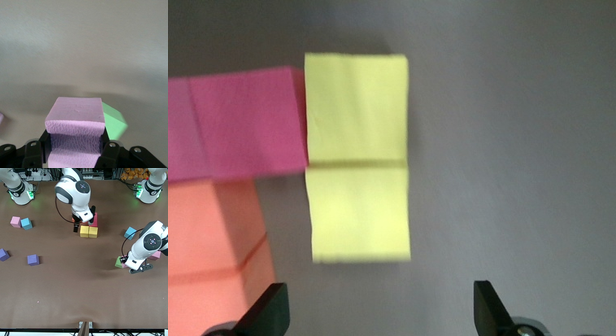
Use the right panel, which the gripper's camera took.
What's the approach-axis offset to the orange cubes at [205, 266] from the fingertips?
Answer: I'd say 3.7 centimeters.
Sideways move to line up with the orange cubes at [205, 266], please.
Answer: Looks like 11.5 centimeters to the left.
